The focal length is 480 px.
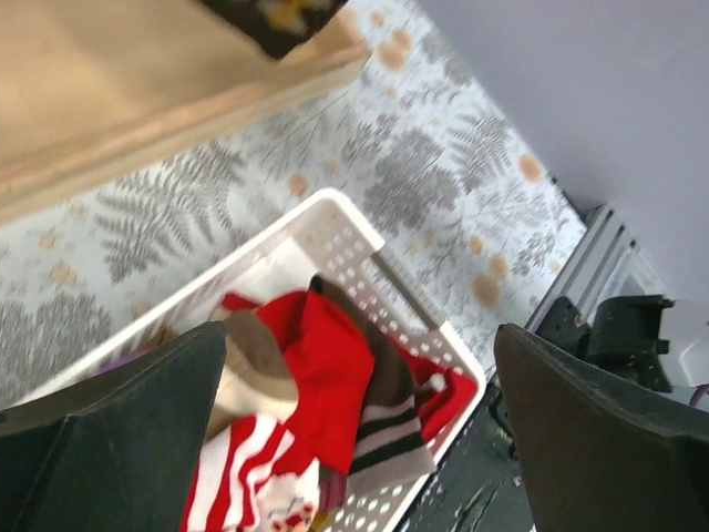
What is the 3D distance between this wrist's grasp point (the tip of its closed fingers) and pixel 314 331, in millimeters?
192

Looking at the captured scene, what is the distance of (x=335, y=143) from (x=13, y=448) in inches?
18.19

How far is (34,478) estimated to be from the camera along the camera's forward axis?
65 mm

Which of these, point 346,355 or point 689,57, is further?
point 689,57

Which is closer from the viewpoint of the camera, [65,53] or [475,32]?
[65,53]

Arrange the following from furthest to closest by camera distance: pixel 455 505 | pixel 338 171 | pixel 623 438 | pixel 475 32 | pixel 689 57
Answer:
pixel 475 32
pixel 689 57
pixel 338 171
pixel 455 505
pixel 623 438

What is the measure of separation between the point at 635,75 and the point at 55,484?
717mm

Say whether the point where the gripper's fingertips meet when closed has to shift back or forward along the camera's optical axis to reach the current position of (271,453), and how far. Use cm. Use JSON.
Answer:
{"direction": "forward", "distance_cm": 15.0}

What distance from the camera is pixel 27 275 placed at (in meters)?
0.331

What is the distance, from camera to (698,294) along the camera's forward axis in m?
0.706

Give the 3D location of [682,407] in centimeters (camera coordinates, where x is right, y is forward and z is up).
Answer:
(5.9, 8.2, -2.5)

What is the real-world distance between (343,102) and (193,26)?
0.537 ft

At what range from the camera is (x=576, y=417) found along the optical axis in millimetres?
91

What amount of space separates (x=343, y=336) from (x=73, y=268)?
201 mm

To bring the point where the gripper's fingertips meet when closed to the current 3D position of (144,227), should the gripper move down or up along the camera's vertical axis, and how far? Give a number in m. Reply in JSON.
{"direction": "up", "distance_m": 0.050}

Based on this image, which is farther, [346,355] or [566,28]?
[566,28]

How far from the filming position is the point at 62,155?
1.040 ft

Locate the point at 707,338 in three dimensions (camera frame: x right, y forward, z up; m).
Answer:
(0.288, 0.376, -0.059)

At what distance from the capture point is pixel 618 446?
0.076m

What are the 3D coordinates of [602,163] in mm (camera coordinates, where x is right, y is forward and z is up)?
(362, 684, 150)

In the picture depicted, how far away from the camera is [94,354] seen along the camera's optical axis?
0.861ft

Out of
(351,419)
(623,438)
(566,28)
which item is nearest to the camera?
(623,438)

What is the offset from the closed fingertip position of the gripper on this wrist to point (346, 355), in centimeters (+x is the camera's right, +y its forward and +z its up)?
(-0.8, 20.8, -4.6)

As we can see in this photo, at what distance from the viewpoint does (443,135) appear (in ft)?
1.914

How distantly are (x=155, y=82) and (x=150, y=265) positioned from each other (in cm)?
16.5

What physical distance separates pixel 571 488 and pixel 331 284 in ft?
0.928

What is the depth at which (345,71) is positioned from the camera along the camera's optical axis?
1.596ft
